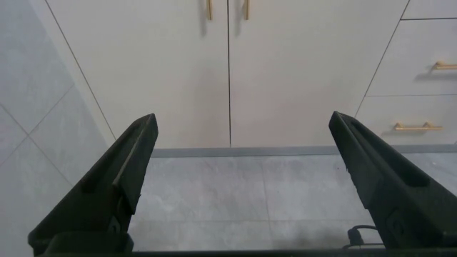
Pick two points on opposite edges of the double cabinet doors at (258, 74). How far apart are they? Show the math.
Real span ≈ 84.1 cm
Edge pixels: (84, 74), (373, 74)
Span in pixels = 373 - 84 = 289 px
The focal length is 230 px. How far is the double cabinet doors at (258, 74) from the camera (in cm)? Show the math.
Depth = focal length * real span / span in pixels = 230 * 84.1 / 289 = 66.9 cm
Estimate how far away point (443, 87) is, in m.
0.725
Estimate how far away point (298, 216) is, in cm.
81.2
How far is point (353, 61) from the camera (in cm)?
64.9
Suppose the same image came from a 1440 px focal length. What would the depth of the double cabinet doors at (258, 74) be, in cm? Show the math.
Depth = focal length * real span / span in pixels = 1440 * 84.1 / 289 = 419.0 cm
